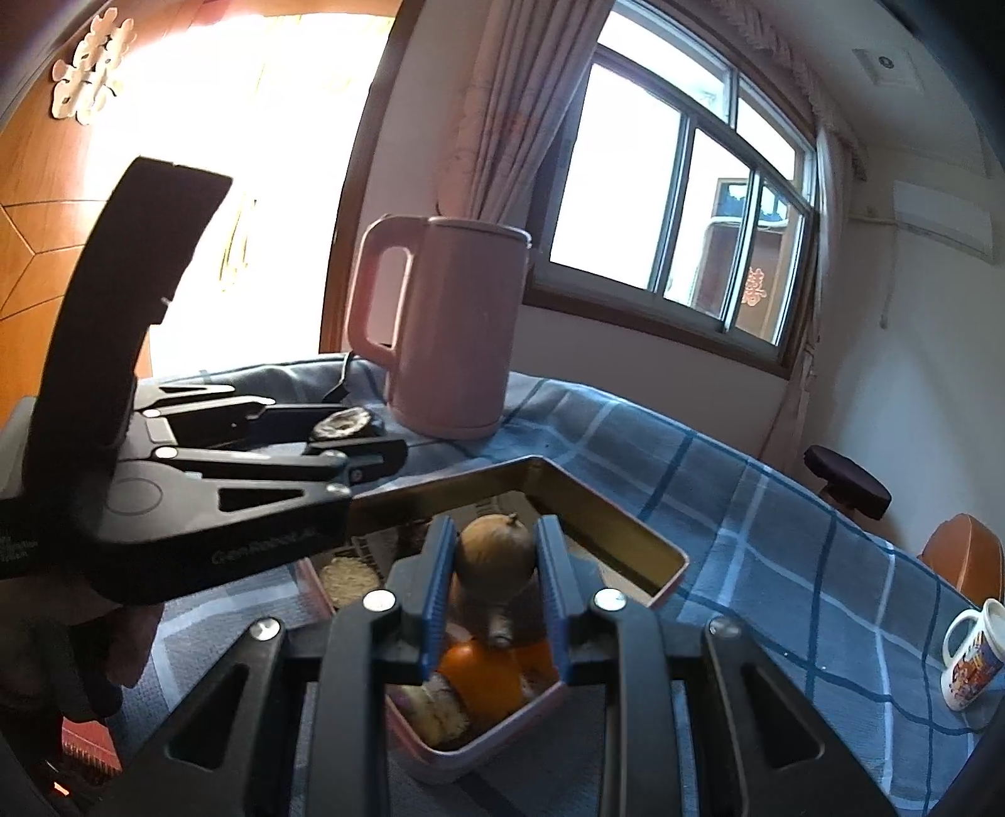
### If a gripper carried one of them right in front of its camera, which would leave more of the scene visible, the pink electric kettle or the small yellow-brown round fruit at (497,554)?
the small yellow-brown round fruit

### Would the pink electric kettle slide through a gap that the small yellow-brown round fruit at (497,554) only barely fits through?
no

